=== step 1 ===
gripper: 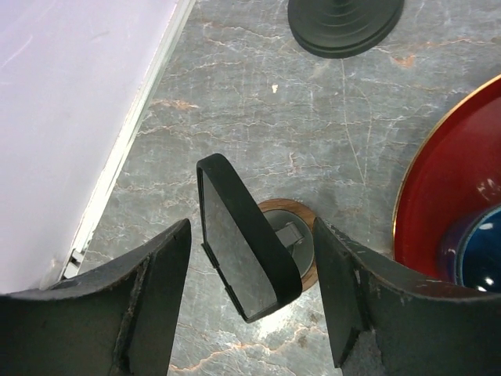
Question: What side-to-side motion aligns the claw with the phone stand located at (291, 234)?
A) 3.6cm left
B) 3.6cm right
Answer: B)

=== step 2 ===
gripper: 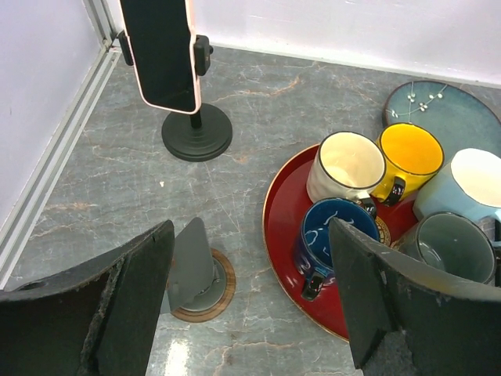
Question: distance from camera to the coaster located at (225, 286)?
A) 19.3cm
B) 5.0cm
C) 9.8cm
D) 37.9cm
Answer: D)

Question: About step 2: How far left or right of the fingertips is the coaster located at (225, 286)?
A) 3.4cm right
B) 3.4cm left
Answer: B)

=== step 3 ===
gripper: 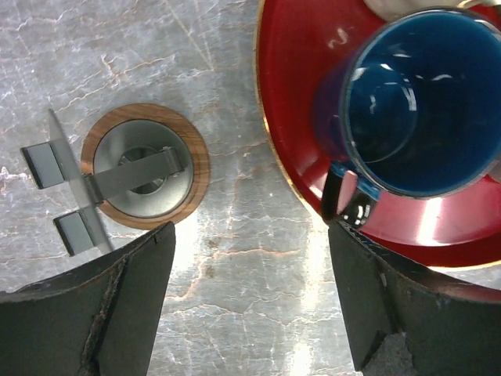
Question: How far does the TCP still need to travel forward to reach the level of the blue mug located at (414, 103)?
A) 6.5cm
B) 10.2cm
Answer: B)

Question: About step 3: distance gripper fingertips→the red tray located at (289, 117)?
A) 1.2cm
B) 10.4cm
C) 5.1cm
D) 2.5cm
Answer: B)

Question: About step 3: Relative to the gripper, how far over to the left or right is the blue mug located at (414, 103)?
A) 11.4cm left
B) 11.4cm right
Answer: B)

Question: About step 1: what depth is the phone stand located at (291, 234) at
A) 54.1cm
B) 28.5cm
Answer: B)

